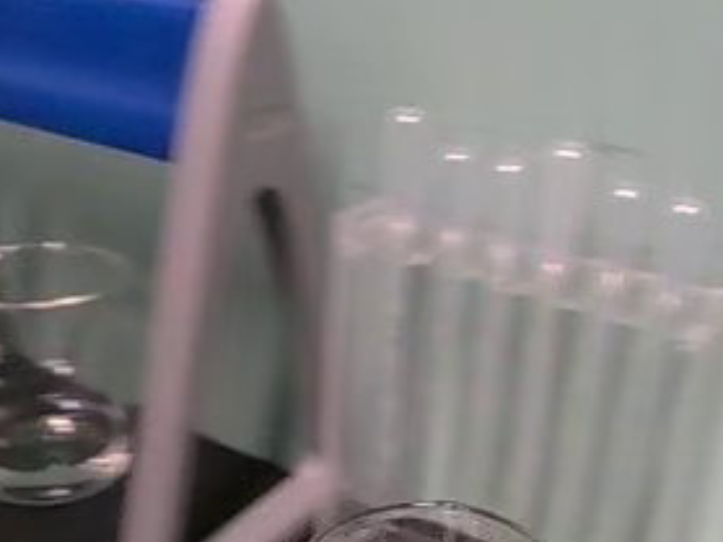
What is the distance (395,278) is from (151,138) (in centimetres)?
11.6

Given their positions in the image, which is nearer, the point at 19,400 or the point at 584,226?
the point at 584,226

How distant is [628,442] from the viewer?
0.45 m

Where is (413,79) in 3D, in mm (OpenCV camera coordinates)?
(24, -86, 466)

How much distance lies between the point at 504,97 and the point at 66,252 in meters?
0.27

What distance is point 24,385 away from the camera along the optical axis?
0.51 meters

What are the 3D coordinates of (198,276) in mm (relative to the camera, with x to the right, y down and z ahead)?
(-65, 2, 407)

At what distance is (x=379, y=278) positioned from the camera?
1.436 feet

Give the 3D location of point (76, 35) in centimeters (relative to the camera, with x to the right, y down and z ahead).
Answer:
(-12.1, -10.1, 44.2)

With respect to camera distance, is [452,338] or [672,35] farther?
[452,338]

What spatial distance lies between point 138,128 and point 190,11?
0.172 feet

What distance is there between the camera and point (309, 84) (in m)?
0.50

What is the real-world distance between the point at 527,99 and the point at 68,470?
0.996 ft

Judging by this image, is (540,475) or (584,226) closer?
(584,226)

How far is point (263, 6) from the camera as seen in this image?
39.9cm

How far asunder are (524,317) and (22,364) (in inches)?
9.76

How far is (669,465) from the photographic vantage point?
17.33 inches

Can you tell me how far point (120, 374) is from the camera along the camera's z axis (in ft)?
1.75

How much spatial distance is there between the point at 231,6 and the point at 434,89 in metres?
0.11

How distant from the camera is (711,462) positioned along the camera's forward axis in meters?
0.43

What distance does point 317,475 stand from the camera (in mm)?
542
